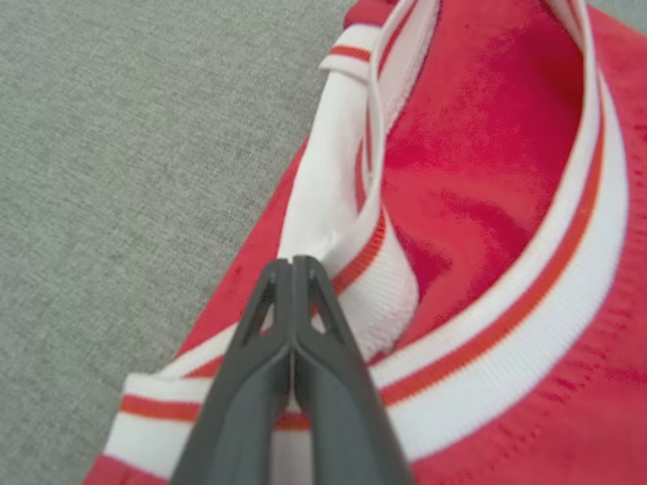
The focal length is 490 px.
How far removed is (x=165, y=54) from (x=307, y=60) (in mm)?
52

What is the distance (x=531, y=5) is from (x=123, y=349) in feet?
0.43

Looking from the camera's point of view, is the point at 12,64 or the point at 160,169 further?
the point at 12,64

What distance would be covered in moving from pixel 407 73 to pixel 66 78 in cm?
12.2

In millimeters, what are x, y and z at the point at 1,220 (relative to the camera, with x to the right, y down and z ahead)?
(-95, -6, 136)

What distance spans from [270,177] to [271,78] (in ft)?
0.14

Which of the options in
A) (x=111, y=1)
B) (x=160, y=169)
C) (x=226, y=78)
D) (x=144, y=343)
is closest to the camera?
(x=144, y=343)

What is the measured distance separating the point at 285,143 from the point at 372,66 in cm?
3.9

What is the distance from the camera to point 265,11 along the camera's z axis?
0.19 m

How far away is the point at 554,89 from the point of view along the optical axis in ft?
0.40

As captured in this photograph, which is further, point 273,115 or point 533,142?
point 273,115

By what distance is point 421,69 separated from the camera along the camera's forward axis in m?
0.12

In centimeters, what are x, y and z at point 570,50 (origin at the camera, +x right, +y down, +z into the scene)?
(5.9, -4.6, 12.1)

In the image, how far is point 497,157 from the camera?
0.12m

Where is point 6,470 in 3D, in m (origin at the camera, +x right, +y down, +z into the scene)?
(-0.072, 0.053, 0.105)

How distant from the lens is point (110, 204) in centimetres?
13.8

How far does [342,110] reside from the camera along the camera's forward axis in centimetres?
12.1

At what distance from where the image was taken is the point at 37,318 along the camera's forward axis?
0.12 metres

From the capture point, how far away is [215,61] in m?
0.17

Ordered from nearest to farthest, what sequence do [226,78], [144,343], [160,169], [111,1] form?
[144,343]
[160,169]
[226,78]
[111,1]

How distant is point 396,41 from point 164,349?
9.5 centimetres

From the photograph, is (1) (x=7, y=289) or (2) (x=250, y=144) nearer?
(1) (x=7, y=289)

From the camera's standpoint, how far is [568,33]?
12.2cm
